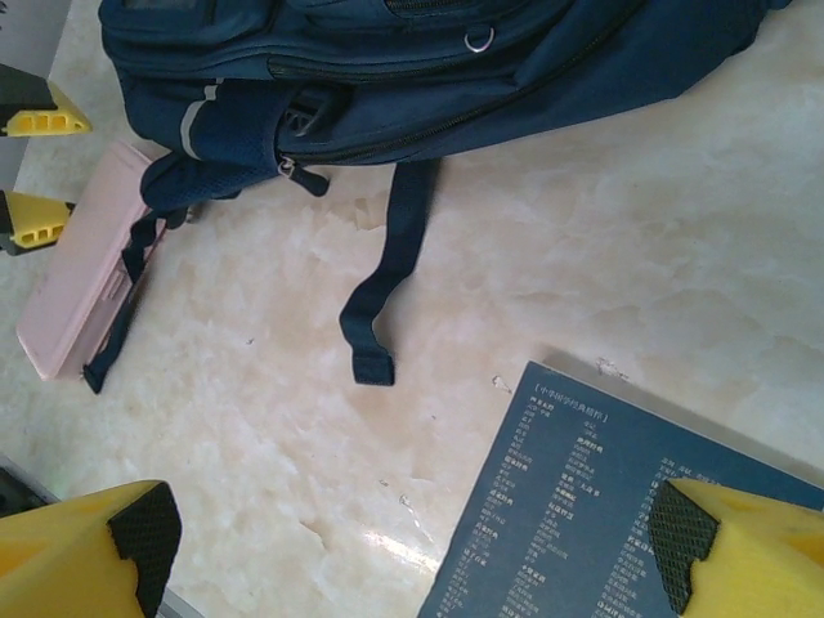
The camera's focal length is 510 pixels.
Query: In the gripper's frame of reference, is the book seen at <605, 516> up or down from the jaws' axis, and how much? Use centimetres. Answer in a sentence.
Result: The gripper's vertical error to the book seen at <605, 516>, expressed in its own frame, is 9.6 cm down.
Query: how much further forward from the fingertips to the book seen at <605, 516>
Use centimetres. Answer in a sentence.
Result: Projected onto the approach axis, the distance from the fingertips to the book seen at <605, 516> comes to 8.4 cm.
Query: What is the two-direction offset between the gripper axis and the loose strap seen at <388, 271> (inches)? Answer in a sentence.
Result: Aligning the claw with the loose strap seen at <388, 271> in the gripper's own frame takes 0.5 in left and 1.3 in down.
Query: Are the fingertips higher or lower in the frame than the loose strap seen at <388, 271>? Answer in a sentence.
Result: In the frame, the fingertips appear lower than the loose strap seen at <388, 271>.
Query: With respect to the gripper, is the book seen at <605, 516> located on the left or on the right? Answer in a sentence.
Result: To grasp the book seen at <605, 516>, the jaws have to slide right.
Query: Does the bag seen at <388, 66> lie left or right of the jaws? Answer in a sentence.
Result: With respect to the fingers, the bag seen at <388, 66> is located on the left.
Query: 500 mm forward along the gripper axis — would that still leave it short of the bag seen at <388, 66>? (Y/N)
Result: N
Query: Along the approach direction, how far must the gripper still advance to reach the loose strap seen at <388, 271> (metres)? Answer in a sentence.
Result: Counting only the direction the gripper points, the loose strap seen at <388, 271> is ahead of the jaw tips by 0.206 m.
